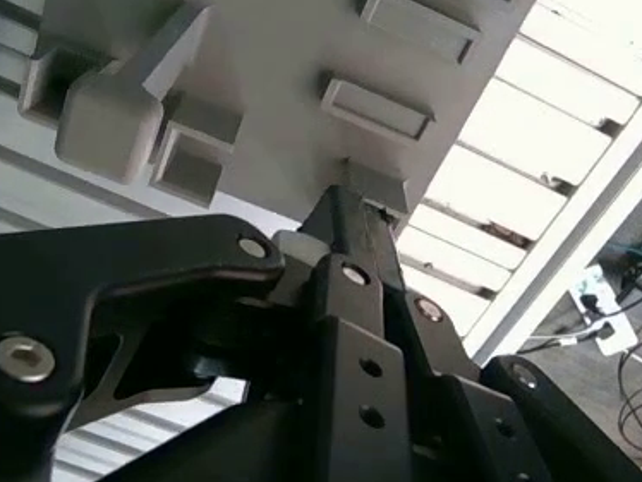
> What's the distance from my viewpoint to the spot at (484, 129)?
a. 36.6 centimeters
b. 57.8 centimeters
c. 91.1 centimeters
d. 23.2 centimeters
a. 36.6 centimeters
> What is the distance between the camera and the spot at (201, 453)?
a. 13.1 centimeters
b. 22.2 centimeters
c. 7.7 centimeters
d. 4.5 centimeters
c. 7.7 centimeters
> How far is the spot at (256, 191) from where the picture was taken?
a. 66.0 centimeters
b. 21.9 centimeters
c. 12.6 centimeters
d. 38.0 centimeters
d. 38.0 centimeters
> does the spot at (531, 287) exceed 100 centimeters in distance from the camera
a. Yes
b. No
b. No
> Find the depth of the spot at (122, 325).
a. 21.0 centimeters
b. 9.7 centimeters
b. 9.7 centimeters
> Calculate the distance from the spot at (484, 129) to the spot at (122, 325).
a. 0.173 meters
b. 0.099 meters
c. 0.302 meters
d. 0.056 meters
c. 0.302 meters
